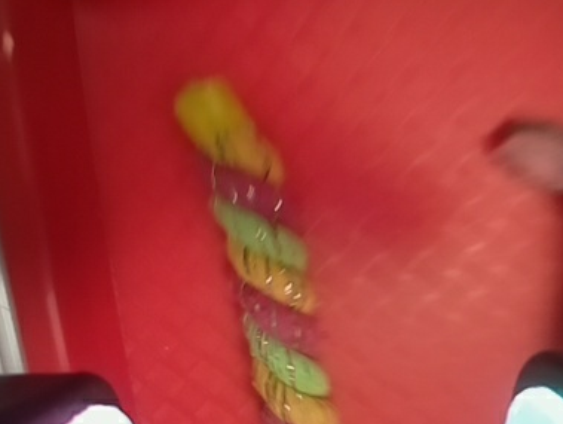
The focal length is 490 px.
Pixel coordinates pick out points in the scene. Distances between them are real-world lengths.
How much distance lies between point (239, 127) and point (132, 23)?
3.7 centimetres

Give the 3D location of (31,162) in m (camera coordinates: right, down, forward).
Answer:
(-0.055, -0.011, 0.107)

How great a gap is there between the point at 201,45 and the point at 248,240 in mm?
47

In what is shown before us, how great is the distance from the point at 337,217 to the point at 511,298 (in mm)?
49

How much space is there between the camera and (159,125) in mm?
118

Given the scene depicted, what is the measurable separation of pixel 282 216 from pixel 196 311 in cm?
3.4

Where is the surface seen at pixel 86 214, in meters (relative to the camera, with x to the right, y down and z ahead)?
(-0.047, 0.001, 0.118)

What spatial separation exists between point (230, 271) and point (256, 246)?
15mm

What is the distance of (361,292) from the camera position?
4.78 inches

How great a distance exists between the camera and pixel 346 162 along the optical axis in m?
0.117

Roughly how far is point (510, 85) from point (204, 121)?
7.2cm

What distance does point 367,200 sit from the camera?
11.8cm

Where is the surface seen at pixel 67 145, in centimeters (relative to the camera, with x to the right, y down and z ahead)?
(-5.0, -1.6, 11.5)

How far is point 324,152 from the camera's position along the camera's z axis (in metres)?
0.117

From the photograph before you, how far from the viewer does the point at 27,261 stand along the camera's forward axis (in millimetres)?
109

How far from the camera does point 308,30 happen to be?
114 mm

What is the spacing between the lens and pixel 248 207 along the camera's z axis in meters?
0.107

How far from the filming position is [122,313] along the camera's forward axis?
0.123 m
